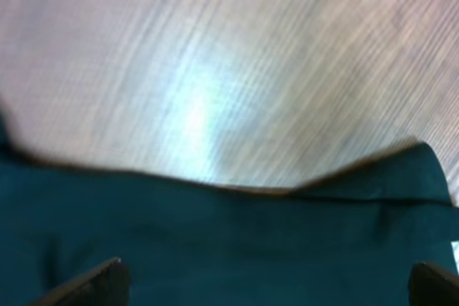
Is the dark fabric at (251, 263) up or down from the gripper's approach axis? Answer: down
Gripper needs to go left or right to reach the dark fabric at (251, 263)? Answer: left
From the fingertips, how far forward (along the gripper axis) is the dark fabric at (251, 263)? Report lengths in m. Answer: 0.137 metres
